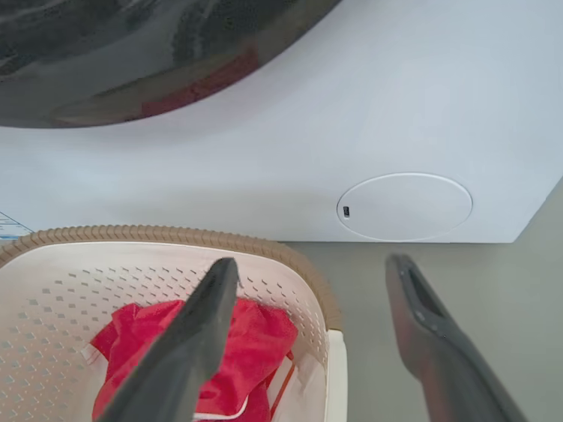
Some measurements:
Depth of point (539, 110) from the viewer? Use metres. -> Its depth is about 0.213 m.
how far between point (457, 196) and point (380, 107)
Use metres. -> Around 0.119 m.
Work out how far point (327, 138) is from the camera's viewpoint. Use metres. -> Around 0.264 m.
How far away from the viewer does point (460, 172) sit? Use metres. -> Estimated at 0.276 m.
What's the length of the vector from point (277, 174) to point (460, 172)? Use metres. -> I get 0.143 m.
